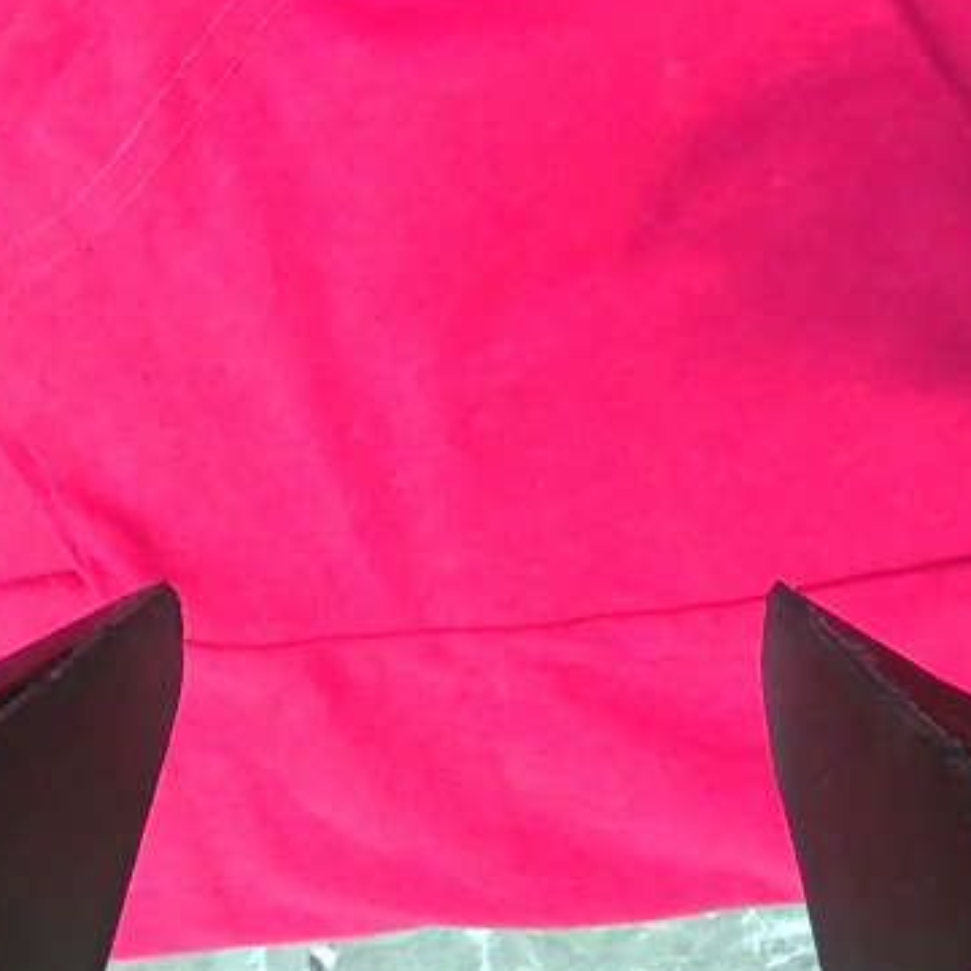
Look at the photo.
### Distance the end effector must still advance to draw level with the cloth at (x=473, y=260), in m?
Approximately 0.070 metres.

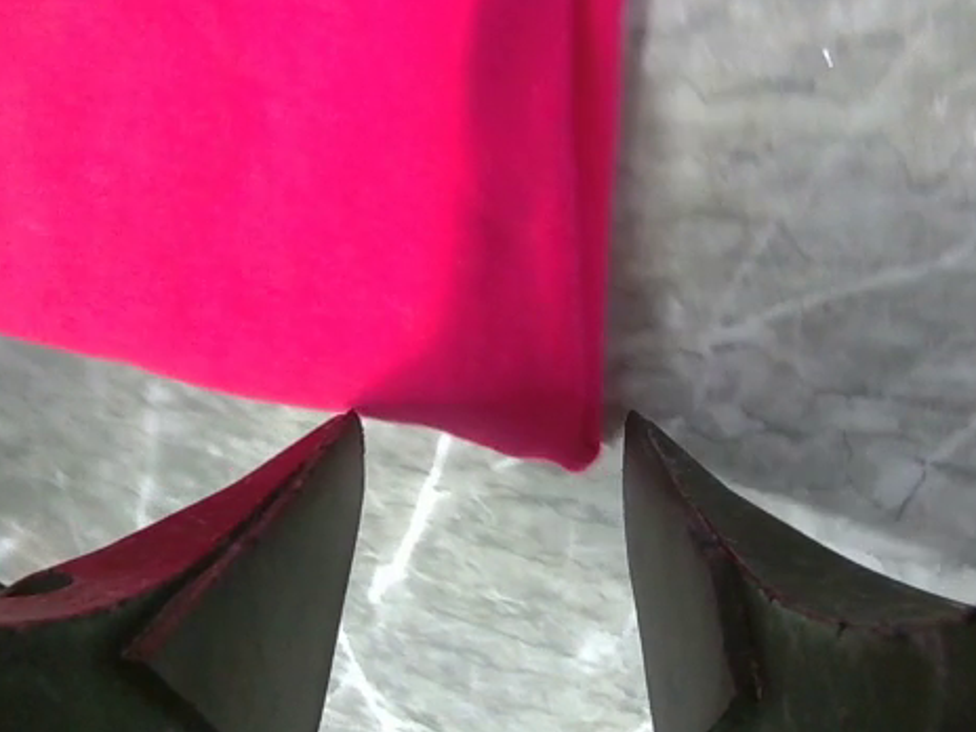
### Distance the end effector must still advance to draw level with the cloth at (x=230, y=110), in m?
Approximately 0.035 metres.

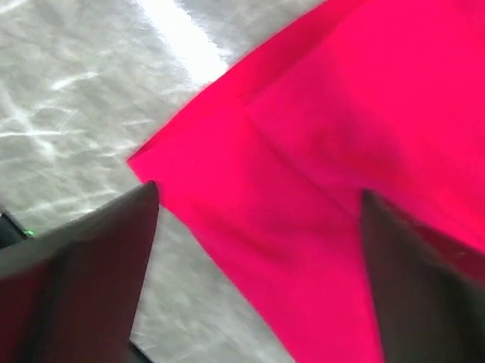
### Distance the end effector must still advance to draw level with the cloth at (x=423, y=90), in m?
Approximately 0.069 metres.

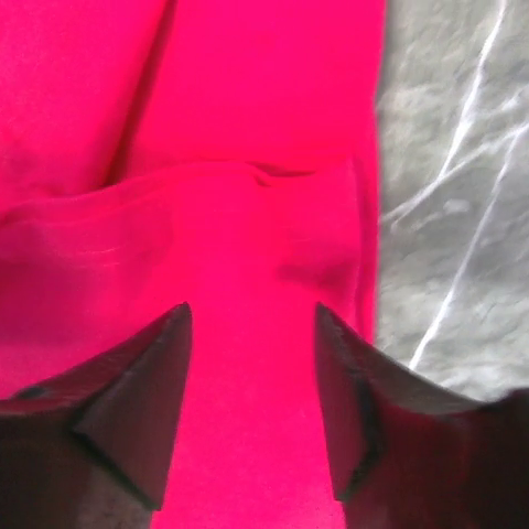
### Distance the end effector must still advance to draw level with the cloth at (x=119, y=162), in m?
Approximately 0.071 metres.

